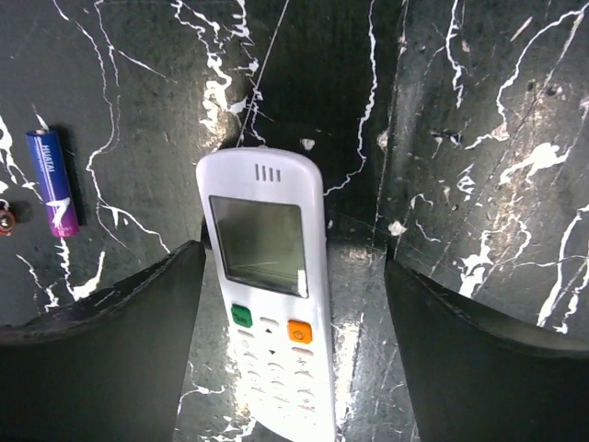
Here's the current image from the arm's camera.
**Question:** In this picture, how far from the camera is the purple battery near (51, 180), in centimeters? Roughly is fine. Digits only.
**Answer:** 14

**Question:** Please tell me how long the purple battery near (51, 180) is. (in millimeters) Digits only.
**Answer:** 44

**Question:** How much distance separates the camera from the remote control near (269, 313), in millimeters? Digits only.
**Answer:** 137

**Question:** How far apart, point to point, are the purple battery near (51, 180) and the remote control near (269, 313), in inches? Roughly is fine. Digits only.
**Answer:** 4

